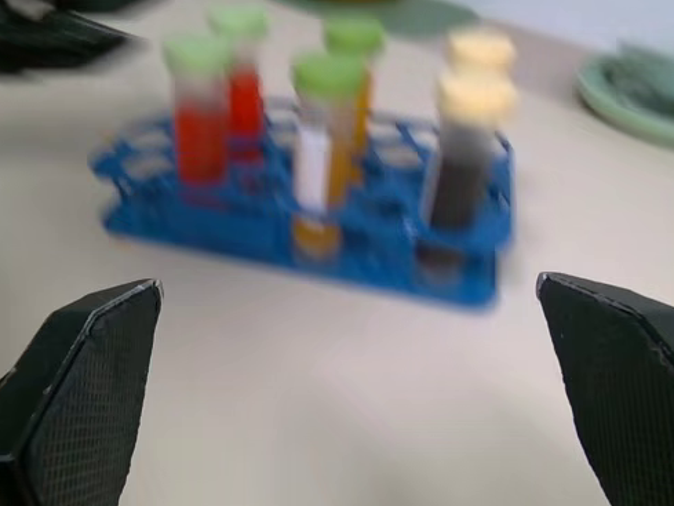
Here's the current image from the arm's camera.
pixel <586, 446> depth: 0.086 m
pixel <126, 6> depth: 0.318 m
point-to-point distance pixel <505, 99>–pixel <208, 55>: 0.145 m
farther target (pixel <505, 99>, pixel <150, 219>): pixel <150, 219>
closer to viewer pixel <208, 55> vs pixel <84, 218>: pixel <208, 55>
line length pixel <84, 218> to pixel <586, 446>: 0.335 m
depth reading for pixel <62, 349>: 0.065 m
